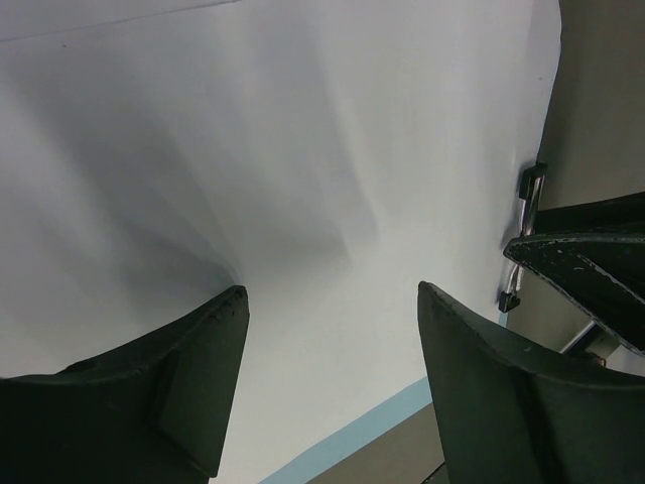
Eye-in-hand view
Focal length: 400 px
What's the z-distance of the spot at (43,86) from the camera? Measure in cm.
9.4

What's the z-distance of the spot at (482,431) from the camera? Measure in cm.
8.5

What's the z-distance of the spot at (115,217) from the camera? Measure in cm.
11.5

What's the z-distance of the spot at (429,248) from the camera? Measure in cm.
20.1

